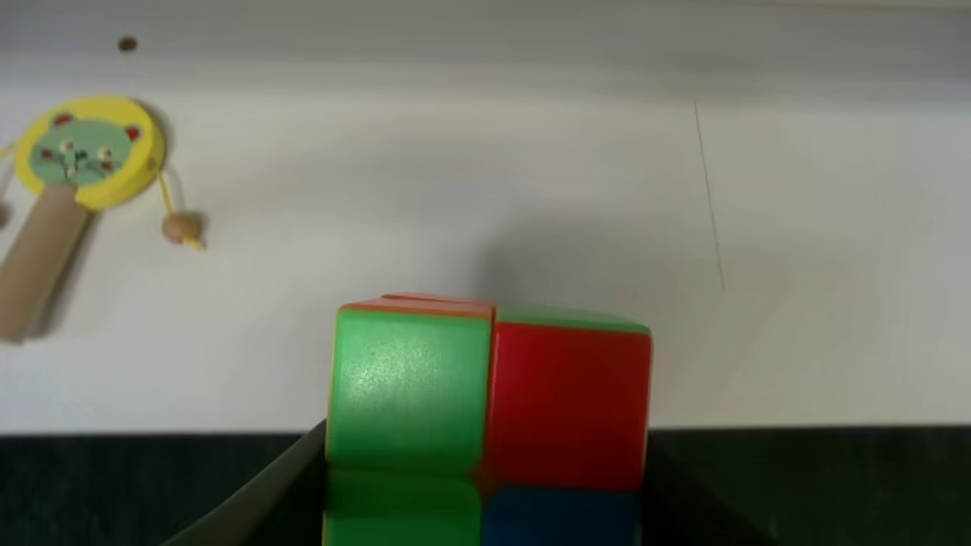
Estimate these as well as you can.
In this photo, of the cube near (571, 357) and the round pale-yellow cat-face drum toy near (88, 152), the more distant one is the round pale-yellow cat-face drum toy.
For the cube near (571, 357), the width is 2.4 cm.
